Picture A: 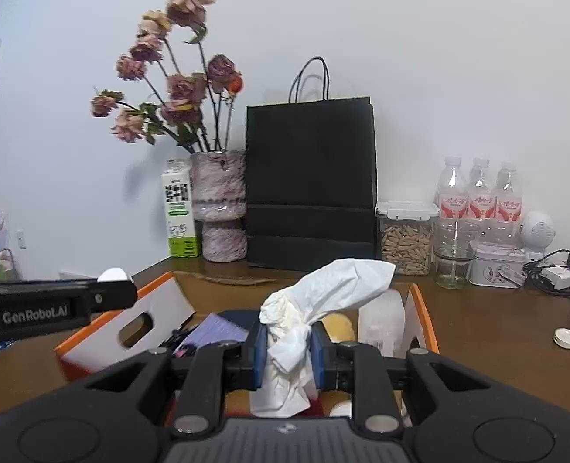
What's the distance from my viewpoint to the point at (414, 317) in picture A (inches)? 12.6 inches
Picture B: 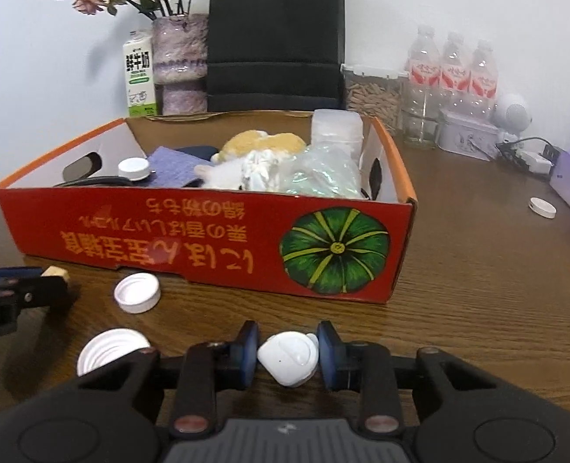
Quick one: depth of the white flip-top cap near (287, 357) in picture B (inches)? 4.8 inches
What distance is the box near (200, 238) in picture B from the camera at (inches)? 7.4 inches
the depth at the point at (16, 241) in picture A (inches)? 51.3 inches
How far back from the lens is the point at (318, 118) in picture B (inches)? 10.8 inches
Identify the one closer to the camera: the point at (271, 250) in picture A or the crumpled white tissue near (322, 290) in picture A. the crumpled white tissue near (322, 290) in picture A
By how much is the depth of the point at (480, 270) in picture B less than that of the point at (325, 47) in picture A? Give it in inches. 16.3 inches
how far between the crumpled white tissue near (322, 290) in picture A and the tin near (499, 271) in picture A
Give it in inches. 20.3 inches
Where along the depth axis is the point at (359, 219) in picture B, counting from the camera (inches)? 6.5 inches
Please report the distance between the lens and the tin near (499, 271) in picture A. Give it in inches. 19.5 inches
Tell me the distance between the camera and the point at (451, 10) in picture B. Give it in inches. 18.9 inches
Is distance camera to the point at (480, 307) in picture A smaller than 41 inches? yes
